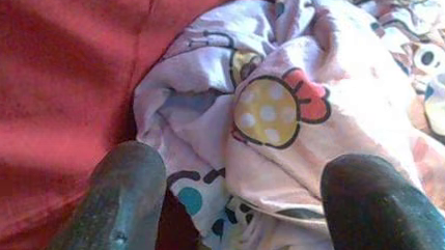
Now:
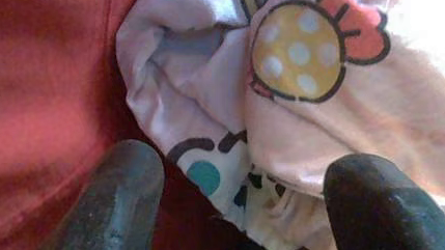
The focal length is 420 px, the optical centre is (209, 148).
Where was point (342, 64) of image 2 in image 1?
[298, 122]
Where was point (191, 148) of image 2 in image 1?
[182, 177]
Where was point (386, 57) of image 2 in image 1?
[328, 119]
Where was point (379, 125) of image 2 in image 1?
[322, 167]
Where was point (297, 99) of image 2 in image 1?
[263, 144]
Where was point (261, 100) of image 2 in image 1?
[238, 144]
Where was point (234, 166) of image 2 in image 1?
[214, 195]
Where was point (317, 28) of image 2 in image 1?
[282, 96]
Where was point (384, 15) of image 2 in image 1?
[328, 90]
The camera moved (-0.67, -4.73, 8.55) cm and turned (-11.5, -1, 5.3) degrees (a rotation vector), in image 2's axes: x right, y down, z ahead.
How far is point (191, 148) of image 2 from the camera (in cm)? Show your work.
Same point in image 1: (182, 177)
Lens distortion: small
Corrected for the turn = (182, 177) rotated by (11.5, 1, -5.3) degrees = (188, 95)
Disparity in y = 95 − 148 = -53 px
Pixels from centre = 95 − 148 = -53 px
Depth = (focal length × move down − pixels from centre × move ahead) / disparity = (420 × (-4.73) − (-53) × 8.55) / (-53) = (-1986.6 − (-453.15)) / (-53) = -1533.45 / (-53) = 28.9 cm
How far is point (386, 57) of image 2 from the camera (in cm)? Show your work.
Same point in image 1: (328, 119)
Lens distortion: small
Corrected for the turn = (328, 119) rotated by (11.5, 1, -5.3) degrees = (333, 20)
Disparity in x = 333 − 386 = -53 px
Pixels from centre = 333 − 209 = 124 px
Depth = (focal length × move right − pixels from centre × move ahead) / disparity = (420 × (-0.67) − 124 × 8.55) / (-53) = (-281.4 − 1060.2) / (-53) = -1341.6 / (-53) = 25.3 cm
